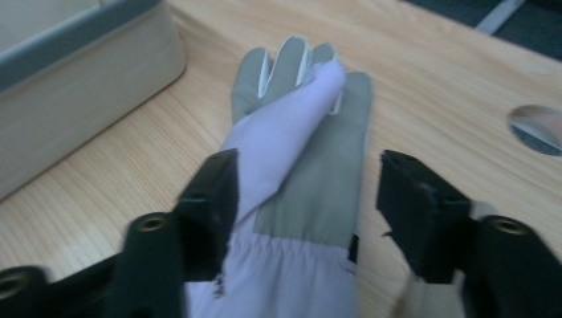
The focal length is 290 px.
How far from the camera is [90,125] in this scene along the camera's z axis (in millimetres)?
226

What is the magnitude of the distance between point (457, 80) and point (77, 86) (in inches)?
11.95

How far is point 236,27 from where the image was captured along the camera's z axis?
0.999 feet

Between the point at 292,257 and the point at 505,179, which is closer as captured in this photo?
the point at 292,257

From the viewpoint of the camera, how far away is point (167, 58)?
0.242 metres

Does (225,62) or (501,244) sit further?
(225,62)

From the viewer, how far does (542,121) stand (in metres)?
0.226

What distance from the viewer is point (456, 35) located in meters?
0.283

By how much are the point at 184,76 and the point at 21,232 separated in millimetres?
174

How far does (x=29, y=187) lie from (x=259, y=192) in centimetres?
18.5

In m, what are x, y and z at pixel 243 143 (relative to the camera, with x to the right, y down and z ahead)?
(-0.023, -0.010, 0.184)

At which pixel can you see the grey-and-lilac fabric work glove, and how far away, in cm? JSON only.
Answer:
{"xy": [298, 166], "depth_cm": 18.7}

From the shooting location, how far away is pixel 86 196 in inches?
8.34

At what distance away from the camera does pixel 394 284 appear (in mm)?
172

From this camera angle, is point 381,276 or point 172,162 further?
point 172,162

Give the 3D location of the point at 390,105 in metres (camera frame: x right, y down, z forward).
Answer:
(0.093, -0.046, 0.241)

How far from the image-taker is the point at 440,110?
0.236 meters

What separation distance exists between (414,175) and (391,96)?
0.600ft
